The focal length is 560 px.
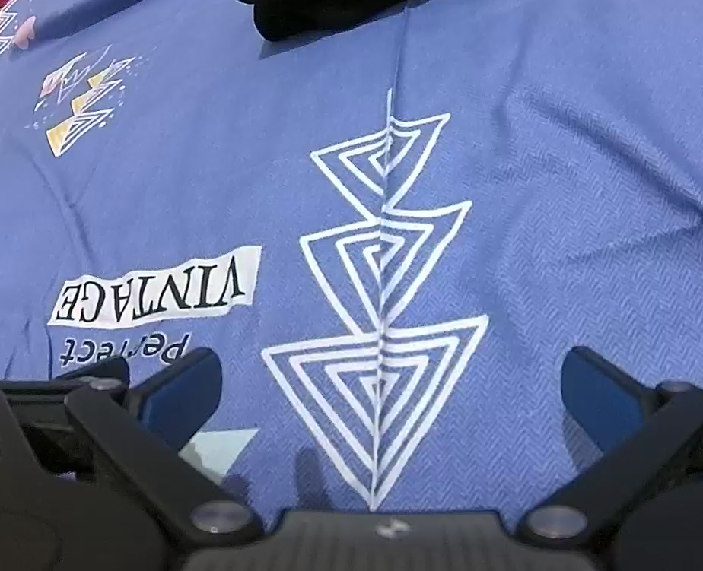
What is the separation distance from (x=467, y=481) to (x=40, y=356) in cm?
27.7

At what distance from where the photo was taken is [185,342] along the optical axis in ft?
0.920

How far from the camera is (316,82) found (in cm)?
34.3

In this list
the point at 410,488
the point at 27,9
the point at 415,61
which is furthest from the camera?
the point at 27,9

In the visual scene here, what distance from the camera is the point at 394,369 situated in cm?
23.1

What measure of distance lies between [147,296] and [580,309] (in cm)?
23.1

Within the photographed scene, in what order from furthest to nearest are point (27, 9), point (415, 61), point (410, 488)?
1. point (27, 9)
2. point (415, 61)
3. point (410, 488)

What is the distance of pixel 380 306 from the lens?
24.8 cm

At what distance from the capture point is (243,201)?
12.45 inches

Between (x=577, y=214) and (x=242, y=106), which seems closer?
(x=577, y=214)

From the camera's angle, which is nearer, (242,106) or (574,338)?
(574,338)

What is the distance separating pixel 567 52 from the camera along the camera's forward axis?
0.862ft

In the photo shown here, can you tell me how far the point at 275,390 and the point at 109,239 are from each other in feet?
0.603

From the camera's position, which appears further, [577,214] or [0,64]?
[0,64]

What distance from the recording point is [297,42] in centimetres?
37.4

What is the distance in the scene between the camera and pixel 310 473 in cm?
22.1

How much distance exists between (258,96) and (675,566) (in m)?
0.365

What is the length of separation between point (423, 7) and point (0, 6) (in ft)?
2.457

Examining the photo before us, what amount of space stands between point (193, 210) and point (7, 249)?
0.219 meters

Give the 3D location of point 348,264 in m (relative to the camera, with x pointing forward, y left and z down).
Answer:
(0.265, 0.001, -0.010)

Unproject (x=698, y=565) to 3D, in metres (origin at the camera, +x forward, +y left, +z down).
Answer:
(0.048, -0.038, 0.032)

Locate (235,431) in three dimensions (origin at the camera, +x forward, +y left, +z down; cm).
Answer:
(24.4, 5.2, 6.6)

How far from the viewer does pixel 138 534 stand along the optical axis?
57 millimetres
